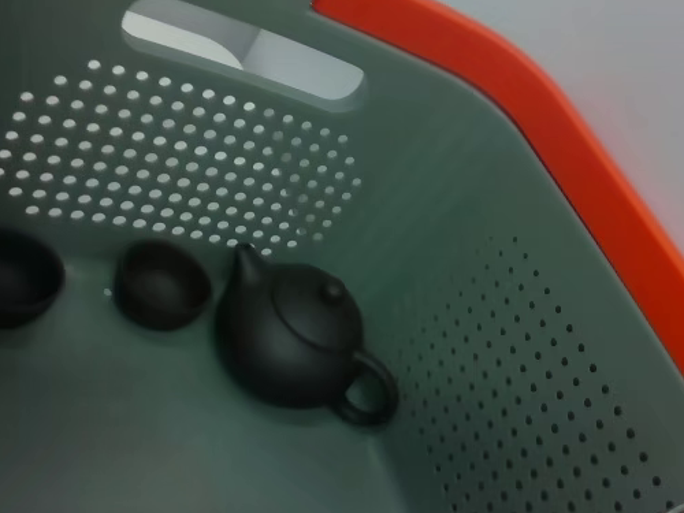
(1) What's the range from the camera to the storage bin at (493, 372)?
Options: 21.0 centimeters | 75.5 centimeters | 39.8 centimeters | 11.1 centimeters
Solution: 39.8 centimeters
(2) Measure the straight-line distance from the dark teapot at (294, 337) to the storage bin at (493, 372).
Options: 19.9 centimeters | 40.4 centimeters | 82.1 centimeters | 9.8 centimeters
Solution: 9.8 centimeters
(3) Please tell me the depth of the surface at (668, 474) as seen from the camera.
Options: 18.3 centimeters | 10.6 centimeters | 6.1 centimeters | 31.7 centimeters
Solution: 31.7 centimeters
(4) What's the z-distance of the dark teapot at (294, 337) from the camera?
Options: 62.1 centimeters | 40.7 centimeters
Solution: 40.7 centimeters
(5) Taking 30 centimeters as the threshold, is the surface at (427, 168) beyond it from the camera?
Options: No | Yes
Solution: Yes
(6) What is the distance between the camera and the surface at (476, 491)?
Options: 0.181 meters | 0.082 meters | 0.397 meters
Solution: 0.397 meters
